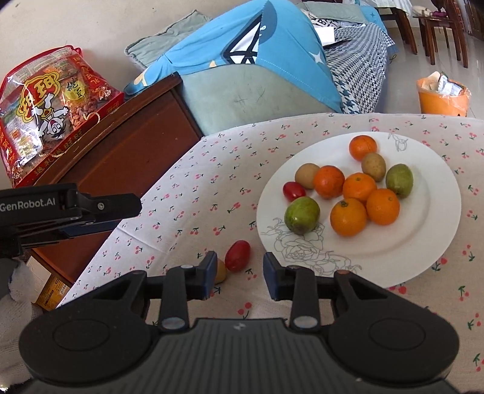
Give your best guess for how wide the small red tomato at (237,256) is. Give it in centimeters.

Best guess: 2.1 cm.

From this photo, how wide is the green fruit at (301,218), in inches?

That'd be about 1.3 in.

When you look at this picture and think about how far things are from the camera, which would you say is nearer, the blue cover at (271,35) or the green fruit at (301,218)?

I'd say the green fruit.

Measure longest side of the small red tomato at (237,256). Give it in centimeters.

2.9 cm end to end.

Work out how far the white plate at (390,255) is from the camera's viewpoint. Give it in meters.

It's 0.135 m away.

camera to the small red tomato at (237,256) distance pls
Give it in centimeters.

That's 19.5 cm.

